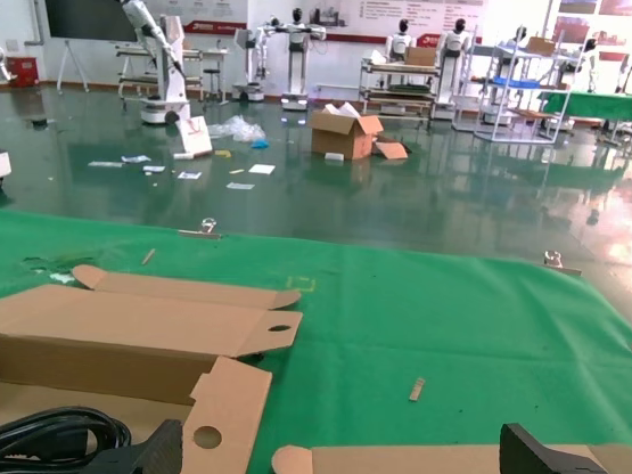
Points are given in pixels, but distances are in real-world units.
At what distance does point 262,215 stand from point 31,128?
10.036 ft

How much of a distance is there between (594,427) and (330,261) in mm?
395

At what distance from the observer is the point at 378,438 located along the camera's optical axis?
0.39 meters

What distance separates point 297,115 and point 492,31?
250.0 centimetres

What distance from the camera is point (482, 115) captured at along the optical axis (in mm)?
5313

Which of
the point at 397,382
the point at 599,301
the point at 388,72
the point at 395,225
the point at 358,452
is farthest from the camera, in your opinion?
the point at 388,72

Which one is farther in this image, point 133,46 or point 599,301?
point 133,46

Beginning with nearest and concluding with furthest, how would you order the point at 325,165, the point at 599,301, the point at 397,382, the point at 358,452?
the point at 358,452, the point at 397,382, the point at 599,301, the point at 325,165

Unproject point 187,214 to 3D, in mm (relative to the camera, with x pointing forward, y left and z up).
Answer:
(2798, 807, 139)

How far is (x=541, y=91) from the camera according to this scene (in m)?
4.86

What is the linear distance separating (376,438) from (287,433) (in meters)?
0.08

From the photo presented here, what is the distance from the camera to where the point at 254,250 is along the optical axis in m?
0.72

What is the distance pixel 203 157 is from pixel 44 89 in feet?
11.70

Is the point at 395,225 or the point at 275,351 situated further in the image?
the point at 395,225

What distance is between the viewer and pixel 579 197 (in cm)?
347.5

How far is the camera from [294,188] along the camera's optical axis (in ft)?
11.01

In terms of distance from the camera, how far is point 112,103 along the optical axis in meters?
5.52

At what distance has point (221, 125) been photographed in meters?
4.70

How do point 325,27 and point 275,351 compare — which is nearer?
point 275,351

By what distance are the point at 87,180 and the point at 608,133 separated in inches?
226.43

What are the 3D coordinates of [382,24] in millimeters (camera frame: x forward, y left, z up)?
(5422, -801, 2578)

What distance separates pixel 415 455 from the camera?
0.37 meters

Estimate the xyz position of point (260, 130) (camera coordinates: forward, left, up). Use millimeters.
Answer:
(4692, 586, 1115)
